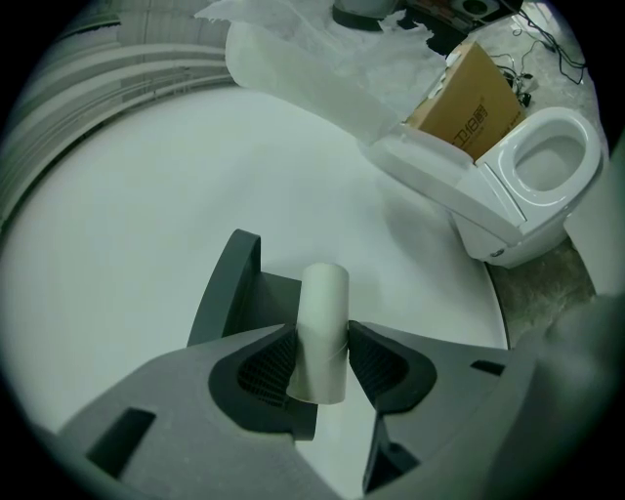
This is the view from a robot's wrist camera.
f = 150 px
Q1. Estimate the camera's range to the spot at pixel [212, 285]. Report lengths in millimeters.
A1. Looks like 84 millimeters.

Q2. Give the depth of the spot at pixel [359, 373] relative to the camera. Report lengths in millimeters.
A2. Roughly 77 millimeters from the viewpoint.

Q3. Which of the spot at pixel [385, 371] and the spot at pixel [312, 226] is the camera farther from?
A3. Farther: the spot at pixel [312, 226]

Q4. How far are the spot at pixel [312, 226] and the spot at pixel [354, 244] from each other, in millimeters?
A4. I'd say 85 millimeters.

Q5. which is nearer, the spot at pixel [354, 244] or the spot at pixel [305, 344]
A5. That would be the spot at pixel [305, 344].

